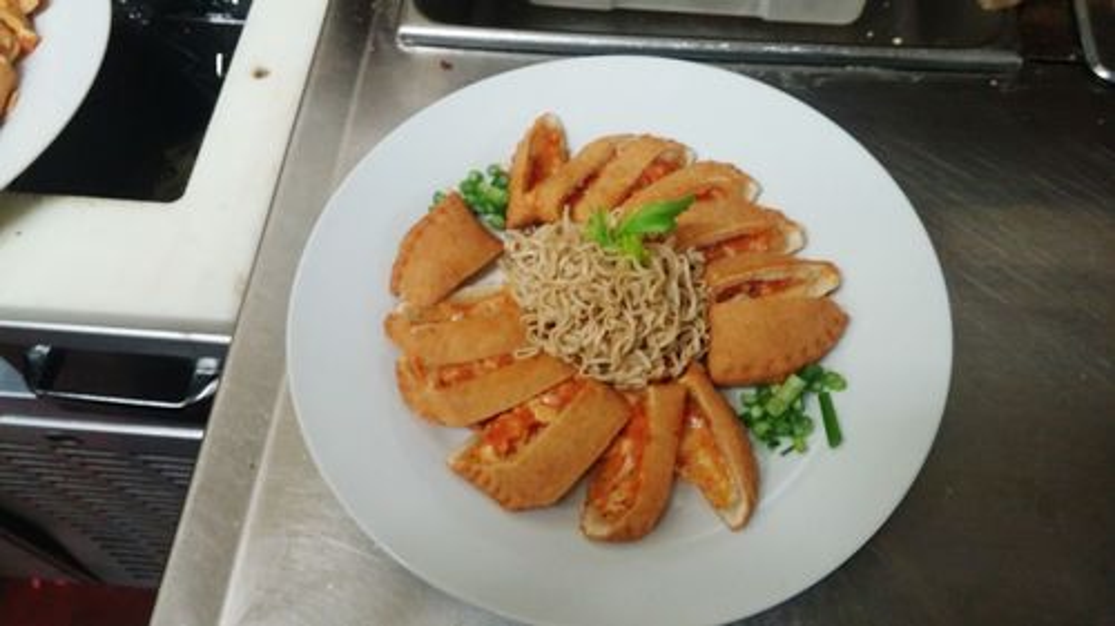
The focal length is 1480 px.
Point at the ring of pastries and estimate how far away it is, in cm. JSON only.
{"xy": [589, 413], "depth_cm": 62.9}
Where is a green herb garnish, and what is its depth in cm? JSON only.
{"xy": [790, 408], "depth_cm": 64.2}
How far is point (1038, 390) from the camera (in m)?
0.697
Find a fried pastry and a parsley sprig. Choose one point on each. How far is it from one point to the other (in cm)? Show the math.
Fried pastry: at (543, 444), depth ≈ 61.9 cm
Parsley sprig: at (636, 226), depth ≈ 64.7 cm
Gap across the image ≈ 10.2 cm
Depth gap = 64.7 - 61.9 = 2.8 cm
Total distance = sqrt(gap across the image^2 + depth gap^2) = sqrt(10.2^2 + 2.8^2) = 10.6 cm
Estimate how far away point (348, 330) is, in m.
0.648
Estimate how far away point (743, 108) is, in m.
0.721
